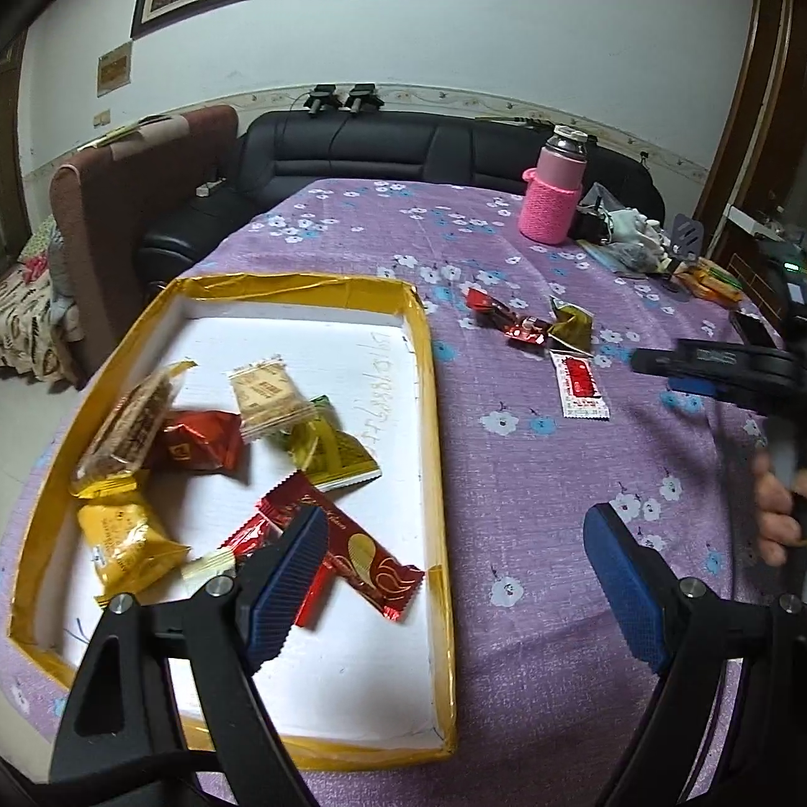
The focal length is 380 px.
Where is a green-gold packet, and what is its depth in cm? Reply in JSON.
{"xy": [329, 449], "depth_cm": 20.0}
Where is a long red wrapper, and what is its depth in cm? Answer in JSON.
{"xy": [341, 555], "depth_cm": 16.3}
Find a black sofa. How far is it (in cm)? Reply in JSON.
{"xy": [410, 148], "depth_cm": 119.5}
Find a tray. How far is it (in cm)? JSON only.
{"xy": [429, 434], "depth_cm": 20.6}
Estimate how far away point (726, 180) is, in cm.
114.0
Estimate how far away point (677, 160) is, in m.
1.328
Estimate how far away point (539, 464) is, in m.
0.249
